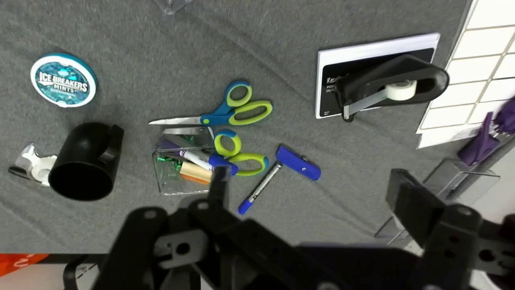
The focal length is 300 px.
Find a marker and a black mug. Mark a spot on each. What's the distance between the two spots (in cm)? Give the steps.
Marker: pixel (263, 185), depth: about 62.8 cm
Black mug: pixel (85, 142), depth: about 43.4 cm
Gap across the image: about 28.1 cm
Depth gap = 62.8 - 43.4 = 19.4 cm
Distance = sqrt(gap across the image^2 + depth gap^2) = sqrt(28.1^2 + 19.4^2) = 34.1 cm
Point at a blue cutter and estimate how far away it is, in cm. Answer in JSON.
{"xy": [299, 163], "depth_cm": 59.7}
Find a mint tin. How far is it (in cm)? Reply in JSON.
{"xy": [63, 81], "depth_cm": 41.6}
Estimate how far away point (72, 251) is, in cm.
68.8
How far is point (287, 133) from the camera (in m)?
0.556
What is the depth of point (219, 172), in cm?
14.5
